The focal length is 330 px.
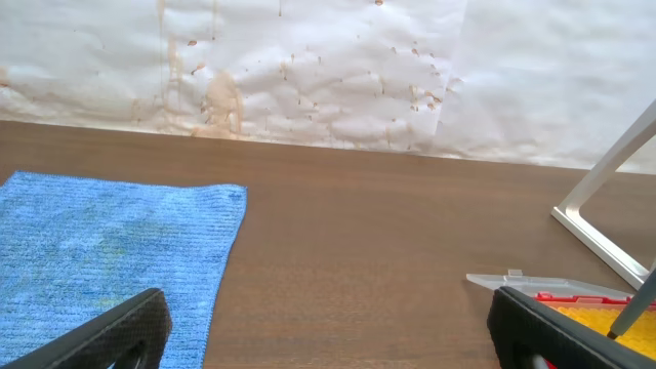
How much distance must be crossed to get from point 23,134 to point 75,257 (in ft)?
1.176

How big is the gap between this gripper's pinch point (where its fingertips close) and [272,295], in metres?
0.229

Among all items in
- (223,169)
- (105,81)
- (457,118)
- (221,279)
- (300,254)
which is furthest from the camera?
(457,118)

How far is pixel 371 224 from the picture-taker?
427 millimetres

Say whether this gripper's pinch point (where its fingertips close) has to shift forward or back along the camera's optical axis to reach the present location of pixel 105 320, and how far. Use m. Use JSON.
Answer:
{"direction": "back", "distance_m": 0.019}

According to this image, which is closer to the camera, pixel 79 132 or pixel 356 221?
pixel 356 221

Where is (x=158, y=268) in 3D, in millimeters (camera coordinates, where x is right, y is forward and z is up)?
(-156, 318, -79)

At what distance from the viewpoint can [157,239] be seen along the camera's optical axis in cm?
35.4

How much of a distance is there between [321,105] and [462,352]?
43.7cm

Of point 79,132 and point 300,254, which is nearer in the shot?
point 300,254

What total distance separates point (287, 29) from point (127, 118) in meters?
0.318

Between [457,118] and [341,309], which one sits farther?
[457,118]

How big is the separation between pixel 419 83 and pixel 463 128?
5.04 inches

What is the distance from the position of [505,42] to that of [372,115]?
254mm

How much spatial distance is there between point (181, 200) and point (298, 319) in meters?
0.224

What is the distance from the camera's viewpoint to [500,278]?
0.362 metres

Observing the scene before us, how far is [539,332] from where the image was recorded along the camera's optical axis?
7.1cm

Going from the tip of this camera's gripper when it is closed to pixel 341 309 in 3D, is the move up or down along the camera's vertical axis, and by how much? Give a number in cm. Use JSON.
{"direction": "down", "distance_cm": 7.8}

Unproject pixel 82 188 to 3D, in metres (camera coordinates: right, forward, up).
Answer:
(-0.299, 0.414, -0.003)

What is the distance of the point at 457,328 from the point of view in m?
0.301

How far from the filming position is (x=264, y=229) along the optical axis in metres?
0.396

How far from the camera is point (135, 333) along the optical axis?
84 mm

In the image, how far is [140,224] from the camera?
0.370 m

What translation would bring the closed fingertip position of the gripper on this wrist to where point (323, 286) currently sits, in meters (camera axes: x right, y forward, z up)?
(0.002, 0.232, -0.064)

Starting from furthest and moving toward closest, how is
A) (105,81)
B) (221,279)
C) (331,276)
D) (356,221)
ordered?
(105,81) → (356,221) → (331,276) → (221,279)

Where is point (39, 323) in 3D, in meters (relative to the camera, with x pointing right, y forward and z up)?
(-0.217, 0.255, -0.107)

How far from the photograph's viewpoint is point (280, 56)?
549 mm
